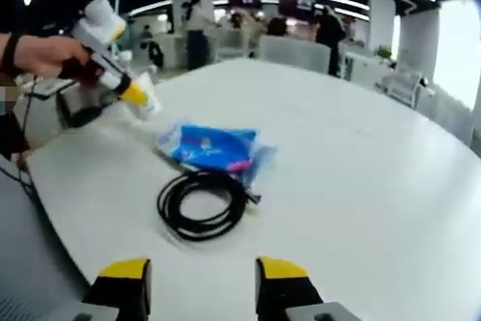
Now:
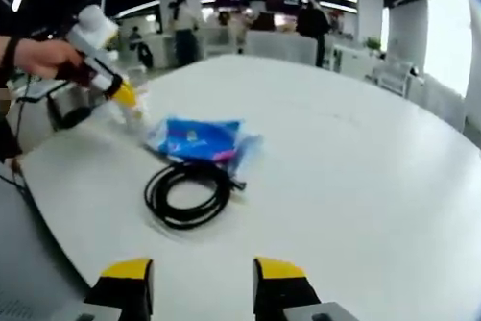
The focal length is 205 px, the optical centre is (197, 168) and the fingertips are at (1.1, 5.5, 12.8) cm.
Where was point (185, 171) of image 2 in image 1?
[199, 181]
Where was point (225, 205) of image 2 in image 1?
[240, 218]
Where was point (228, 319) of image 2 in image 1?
out of view
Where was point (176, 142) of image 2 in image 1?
[190, 150]
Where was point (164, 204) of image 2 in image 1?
[177, 214]
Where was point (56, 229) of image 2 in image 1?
[62, 231]
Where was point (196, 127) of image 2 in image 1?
[210, 134]
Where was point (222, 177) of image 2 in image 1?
[236, 188]
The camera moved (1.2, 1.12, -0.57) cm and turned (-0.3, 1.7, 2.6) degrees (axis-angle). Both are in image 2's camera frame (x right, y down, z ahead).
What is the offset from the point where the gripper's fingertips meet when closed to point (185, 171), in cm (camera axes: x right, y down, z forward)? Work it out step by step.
In image 1: (199, 181)
Lens distortion: small
Corrected for the turn = (199, 181) rotated by (0.3, -1.7, -2.6) degrees = (193, 180)
Shift in y = 180 - 171 = 9 px, too small to triangulate
Depth ≈ 29.4 cm
Right of the camera = (x - centre x) * depth / focal length = (185 - 197) * 29.4 / 205 = -1.7 cm
Down from the camera = (y - centre y) * depth / focal length = (171 - 168) * 29.4 / 205 = 0.4 cm
From the fingertips = (right, down, depth) - fingertips = (-1.7, 0.4, 29.4) - (1.1, 5.5, 12.8) = (-2.8, -5.1, 16.6) cm
If I closed now, would that point be between the fingertips? no
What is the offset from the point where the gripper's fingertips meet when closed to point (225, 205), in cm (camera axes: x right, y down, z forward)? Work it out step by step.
In image 1: (240, 218)
Lens distortion: small
Corrected for the turn = (240, 218) rotated by (0.3, -1.7, -2.6) degrees = (236, 215)
Shift in x = 236 - 225 = 11 px
Pixels from centre = 236 - 197 = 39 px
Depth = (focal length * move right - pixels from centre * move ahead) / shift = (205 * 1.2 - 39 * (-0.57)) / 11 = (246 - (-22.23)) / 11 = 268.23 / 11 = 24.4 cm
Right of the camera = (x - centre x) * depth / focal length = (225 - 197) * 24.4 / 205 = 3.3 cm
Down from the camera = (y - centre y) * depth / focal length = (205 - 168) * 24.4 / 205 = 4.4 cm
From the fingertips = (right, down, depth) - fingertips = (3.3, 4.4, 24.4) - (1.1, 5.5, 12.8) = (2.2, -1.1, 11.6) cm
If I closed now, would that point be between the fingertips? no
